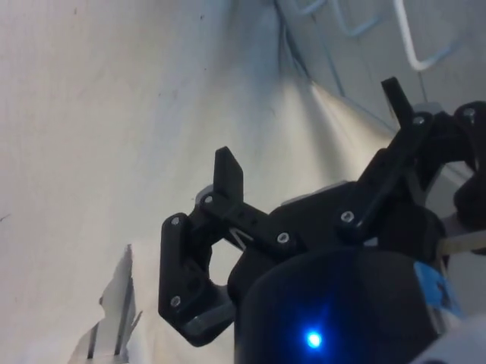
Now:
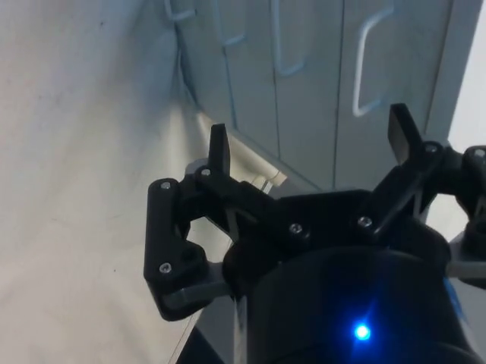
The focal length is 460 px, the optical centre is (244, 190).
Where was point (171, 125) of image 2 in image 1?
[287, 99]
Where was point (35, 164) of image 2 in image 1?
[167, 152]
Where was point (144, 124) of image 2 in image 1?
[258, 104]
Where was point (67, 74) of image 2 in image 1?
[179, 69]
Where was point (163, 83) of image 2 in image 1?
[270, 61]
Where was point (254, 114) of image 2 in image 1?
[353, 78]
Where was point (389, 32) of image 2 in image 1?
out of view
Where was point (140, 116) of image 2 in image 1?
[252, 96]
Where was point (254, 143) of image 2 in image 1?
[361, 109]
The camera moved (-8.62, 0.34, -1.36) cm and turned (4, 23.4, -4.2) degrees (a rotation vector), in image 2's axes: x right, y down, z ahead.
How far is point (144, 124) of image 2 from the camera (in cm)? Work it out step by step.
Same point in image 1: (258, 104)
Lens distortion: small
Corrected for the turn = (258, 104) rotated by (-4, -23.4, 4.2) degrees = (68, 126)
Shift in x = 68 - 144 = -76 px
Pixels from centre = 68 - 244 = -176 px
Depth = (focal length * move right - pixels from centre * move ahead) / shift = (460 * (-8.62) - (-176) * (-1.36)) / (-76) = (-3965.2 - 239.36) / (-76) = -4204.56 / (-76) = 55.3 cm
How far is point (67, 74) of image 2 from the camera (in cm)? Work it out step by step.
Same point in image 1: (179, 69)
Lens distortion: small
Corrected for the turn = (179, 69) rotated by (-4, -23.4, 4.2) degrees = (-24, 75)
Shift in x = -24 - 67 = -91 px
Pixels from centre = -24 - 244 = -268 px
Depth = (focal length * move right - pixels from centre * move ahead) / shift = (460 * (-8.62) - (-268) * (-1.36)) / (-91) = (-3965.2 - 364.48) / (-91) = -4329.68 / (-91) = 47.6 cm
